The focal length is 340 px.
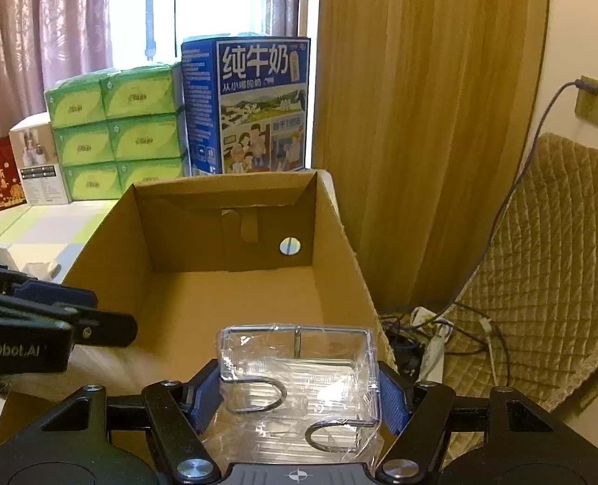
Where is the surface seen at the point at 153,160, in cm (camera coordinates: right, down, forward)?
(-25.5, -15.1, 57.3)

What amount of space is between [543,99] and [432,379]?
0.667 m

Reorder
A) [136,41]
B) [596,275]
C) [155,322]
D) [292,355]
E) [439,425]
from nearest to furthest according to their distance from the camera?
[439,425], [292,355], [155,322], [596,275], [136,41]

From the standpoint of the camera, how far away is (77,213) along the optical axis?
1.892ft

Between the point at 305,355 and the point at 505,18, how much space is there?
2.618 ft

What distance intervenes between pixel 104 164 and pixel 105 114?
9.9cm

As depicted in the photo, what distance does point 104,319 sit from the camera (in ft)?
0.469

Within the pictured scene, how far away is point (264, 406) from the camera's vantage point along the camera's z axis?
0.391ft

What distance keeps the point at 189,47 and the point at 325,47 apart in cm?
25.7

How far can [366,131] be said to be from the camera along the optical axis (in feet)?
2.267

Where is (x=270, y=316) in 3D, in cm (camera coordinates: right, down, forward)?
(-3.1, 8.0, 37.7)

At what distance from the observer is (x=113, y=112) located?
515 mm

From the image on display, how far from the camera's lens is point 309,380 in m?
0.125

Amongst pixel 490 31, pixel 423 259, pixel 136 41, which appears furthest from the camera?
pixel 136 41

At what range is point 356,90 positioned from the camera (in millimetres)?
644

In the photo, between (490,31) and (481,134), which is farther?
(481,134)

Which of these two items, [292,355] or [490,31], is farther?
[490,31]

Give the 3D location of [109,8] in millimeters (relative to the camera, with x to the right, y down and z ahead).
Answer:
(-803, -1054, 1114)

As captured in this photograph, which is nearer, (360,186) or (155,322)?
(155,322)

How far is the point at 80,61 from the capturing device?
1240 mm

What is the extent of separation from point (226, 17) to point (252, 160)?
128.8 centimetres

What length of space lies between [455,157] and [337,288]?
1.897 ft

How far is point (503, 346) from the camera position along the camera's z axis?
2.077 feet
